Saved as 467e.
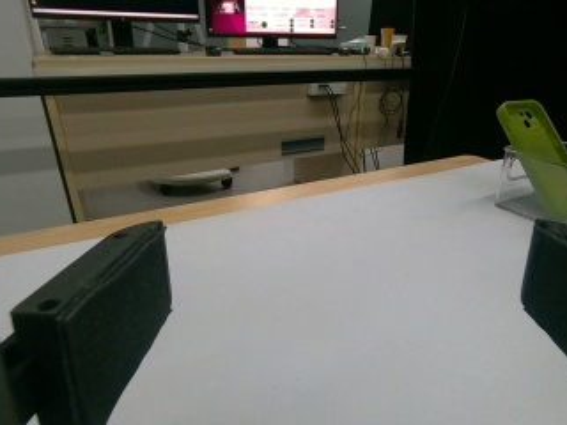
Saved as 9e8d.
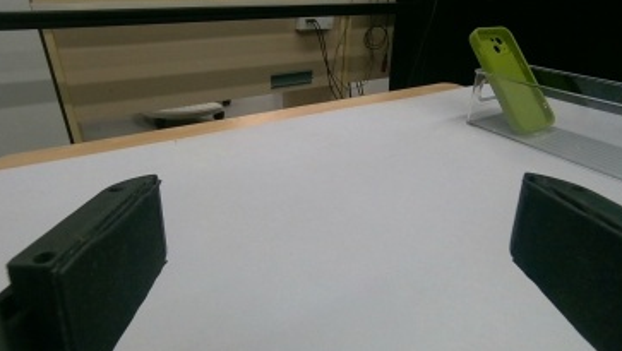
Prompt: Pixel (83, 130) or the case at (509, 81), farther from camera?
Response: Pixel (83, 130) is the farther one.

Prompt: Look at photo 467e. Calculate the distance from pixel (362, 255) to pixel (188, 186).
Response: ~193.2cm

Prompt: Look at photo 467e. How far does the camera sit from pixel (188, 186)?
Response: About 218.2cm.

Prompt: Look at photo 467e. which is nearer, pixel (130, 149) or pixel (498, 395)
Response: Should be pixel (498, 395).

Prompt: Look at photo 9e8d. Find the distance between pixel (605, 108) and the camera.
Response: 37.4cm from the camera.

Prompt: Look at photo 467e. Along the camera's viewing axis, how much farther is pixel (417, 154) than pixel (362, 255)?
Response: Roughly 126.0cm.

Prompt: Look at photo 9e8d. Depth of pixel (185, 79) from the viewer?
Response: I'd say 141.5cm.

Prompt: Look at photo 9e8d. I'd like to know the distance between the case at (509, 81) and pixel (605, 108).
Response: They're about 10.3cm apart.

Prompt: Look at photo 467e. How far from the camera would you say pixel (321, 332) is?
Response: Its depth is about 26.4cm.

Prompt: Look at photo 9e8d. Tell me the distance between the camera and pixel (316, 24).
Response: Looks like 157.1cm.

